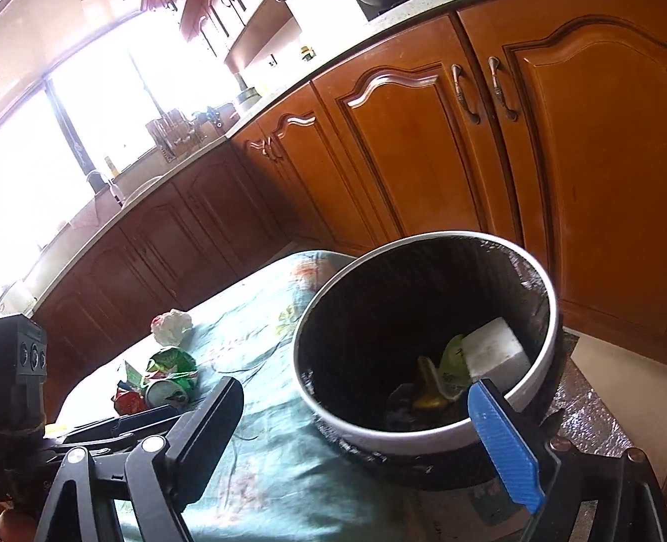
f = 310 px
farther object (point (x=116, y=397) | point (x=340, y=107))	point (x=340, y=107)
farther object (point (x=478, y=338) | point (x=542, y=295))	point (x=478, y=338)
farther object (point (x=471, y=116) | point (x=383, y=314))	point (x=471, y=116)
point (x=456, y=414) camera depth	0.206 m
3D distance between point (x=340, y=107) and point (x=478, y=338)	0.652 m
